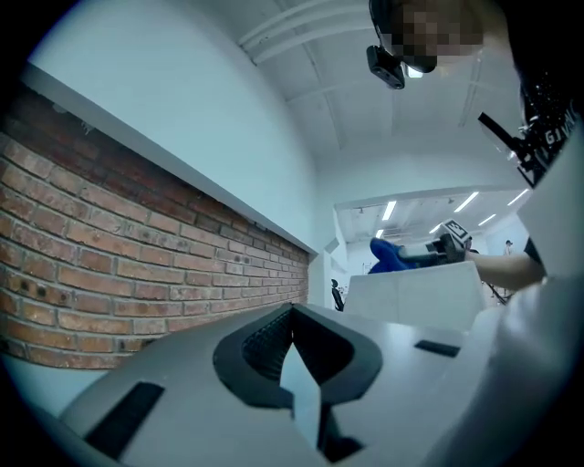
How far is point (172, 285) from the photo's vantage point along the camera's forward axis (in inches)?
15.05

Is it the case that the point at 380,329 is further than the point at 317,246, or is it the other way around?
the point at 317,246

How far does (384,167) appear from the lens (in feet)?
5.508

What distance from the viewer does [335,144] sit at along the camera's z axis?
1986mm

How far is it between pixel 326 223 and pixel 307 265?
1.988ft

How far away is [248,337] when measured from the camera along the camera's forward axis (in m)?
0.061

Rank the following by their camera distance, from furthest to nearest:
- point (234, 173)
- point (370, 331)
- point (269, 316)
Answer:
1. point (234, 173)
2. point (269, 316)
3. point (370, 331)

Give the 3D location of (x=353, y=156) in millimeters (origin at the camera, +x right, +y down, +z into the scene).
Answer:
(1020, -1283, 1944)

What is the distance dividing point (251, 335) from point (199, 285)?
563 millimetres

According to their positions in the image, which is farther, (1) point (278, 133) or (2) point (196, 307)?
(1) point (278, 133)

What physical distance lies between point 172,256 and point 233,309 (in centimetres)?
38.6

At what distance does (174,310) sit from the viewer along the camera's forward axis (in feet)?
1.209

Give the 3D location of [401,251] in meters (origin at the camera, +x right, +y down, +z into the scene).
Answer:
(0.219, 0.031, 0.227)

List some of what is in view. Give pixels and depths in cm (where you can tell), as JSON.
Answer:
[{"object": "shade", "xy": [415, 291]}, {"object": "cloth", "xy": [391, 255], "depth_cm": 22.4}]

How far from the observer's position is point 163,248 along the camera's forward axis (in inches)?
14.85

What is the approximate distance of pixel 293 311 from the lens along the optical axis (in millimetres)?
99

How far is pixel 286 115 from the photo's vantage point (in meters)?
1.264

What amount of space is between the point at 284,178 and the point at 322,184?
1.211m
